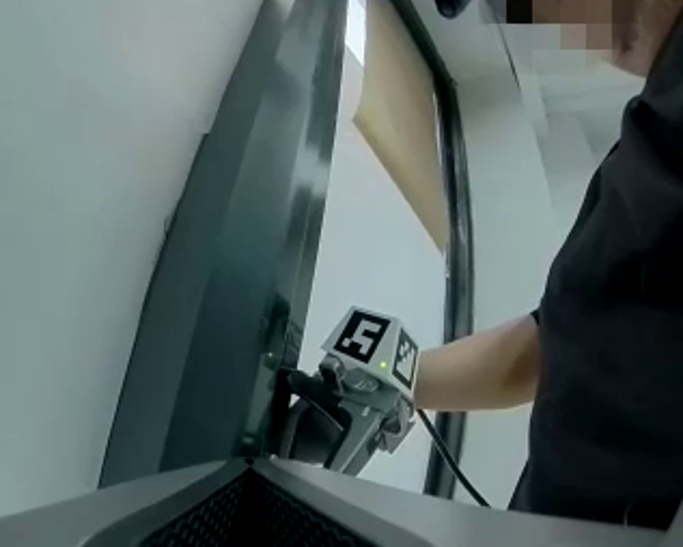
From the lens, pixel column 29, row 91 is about 6.7 in away.
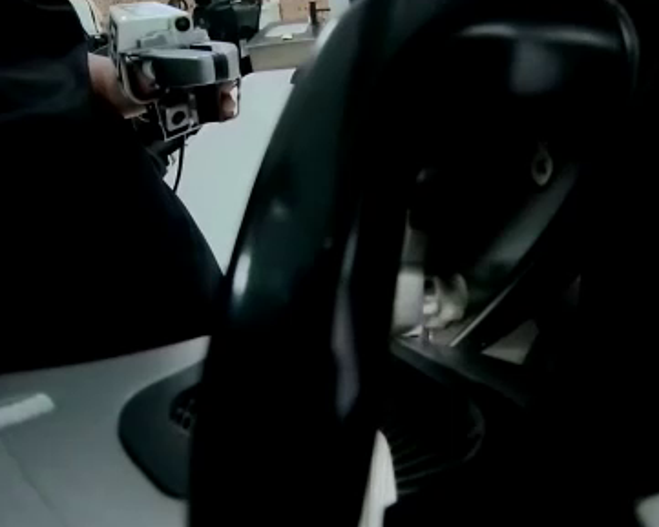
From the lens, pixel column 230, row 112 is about 10.0 in away.
